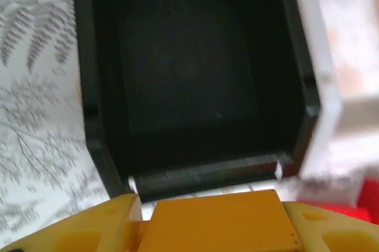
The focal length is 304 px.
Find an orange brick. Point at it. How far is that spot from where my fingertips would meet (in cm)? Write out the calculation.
Where the fingertips would meet: at (215, 213), depth ≈ 9.4 cm
Orange brick: at (218, 226), depth ≈ 7.3 cm
Ahead = object depth − fingertip depth = 7.3 − 9.4 = -2.1 cm
Right of the fingertips ≈ 0.0 cm
Down from the fingertips ≈ -0.4 cm
Total distance = √(ahead² + right² + down²) = √((-2.1)² + 0.0² + (-0.4)²) = 2.1 cm
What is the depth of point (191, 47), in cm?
23.5
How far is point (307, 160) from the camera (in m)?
0.187
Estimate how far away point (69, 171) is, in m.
0.213
